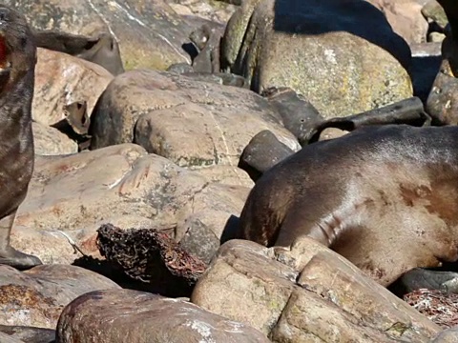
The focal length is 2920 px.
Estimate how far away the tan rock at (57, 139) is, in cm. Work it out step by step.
Edges: (34, 143), (77, 143)
Actual size ≈ 34.0 cm
Size in pixels = 77 − 34 = 43 px
Depth = focal length × actual size ÷ size in pixels = 2920 × 34.0 ÷ 43 = 2308.8 cm
